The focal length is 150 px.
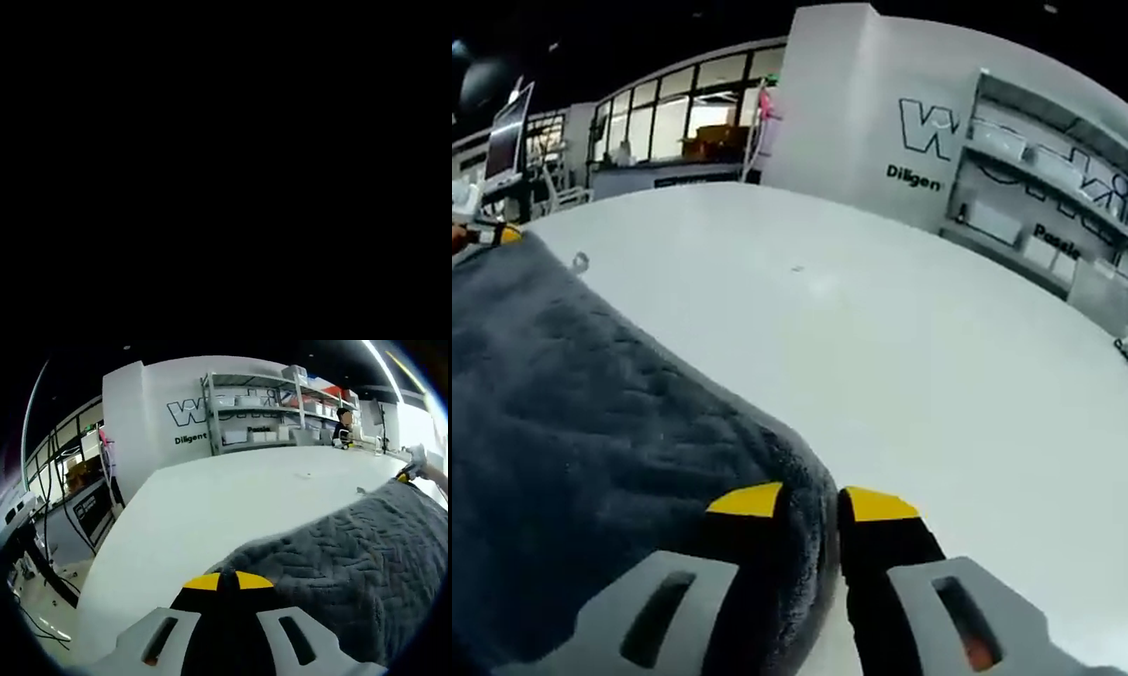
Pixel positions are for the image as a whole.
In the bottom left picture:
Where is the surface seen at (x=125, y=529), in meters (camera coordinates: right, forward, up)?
(-0.187, 0.225, -0.040)

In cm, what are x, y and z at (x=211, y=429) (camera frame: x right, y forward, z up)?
(-25.7, 220.3, 128.6)

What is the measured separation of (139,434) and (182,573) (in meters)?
2.399

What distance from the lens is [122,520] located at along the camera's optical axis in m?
0.261

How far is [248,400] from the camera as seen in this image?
188.8 centimetres

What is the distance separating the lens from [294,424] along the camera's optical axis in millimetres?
2503

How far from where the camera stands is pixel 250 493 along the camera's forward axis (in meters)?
0.284

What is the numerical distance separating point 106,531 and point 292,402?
404.7cm

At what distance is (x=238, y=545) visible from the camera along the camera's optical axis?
0.162 meters

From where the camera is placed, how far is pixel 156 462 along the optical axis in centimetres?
206.7

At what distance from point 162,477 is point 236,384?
2474 mm

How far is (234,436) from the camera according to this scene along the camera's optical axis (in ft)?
6.935

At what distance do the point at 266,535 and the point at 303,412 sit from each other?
2692 millimetres

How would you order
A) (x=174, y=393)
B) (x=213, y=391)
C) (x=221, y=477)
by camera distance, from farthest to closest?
1. (x=174, y=393)
2. (x=213, y=391)
3. (x=221, y=477)

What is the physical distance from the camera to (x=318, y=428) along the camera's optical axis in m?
2.817

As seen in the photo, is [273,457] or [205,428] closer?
[273,457]

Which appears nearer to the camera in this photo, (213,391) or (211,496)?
(211,496)

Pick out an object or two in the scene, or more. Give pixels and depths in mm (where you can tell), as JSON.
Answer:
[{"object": "white table", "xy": [210, 500], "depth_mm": 280}, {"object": "towel", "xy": [364, 558]}]
